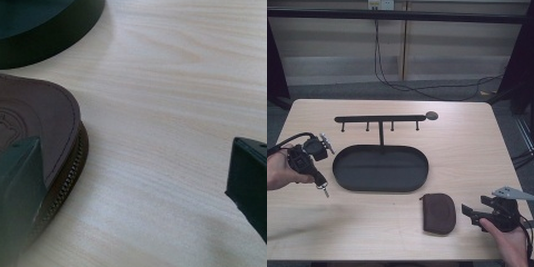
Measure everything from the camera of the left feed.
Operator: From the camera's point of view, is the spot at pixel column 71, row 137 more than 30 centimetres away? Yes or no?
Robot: no
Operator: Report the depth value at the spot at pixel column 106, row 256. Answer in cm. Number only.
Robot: 13.4
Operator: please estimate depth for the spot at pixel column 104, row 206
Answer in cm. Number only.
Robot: 14.8
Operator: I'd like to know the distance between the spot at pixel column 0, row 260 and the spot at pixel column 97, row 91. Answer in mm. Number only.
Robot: 142
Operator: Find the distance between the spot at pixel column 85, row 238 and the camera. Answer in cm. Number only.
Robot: 13.9
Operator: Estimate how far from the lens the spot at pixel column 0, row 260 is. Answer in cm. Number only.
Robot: 6.7
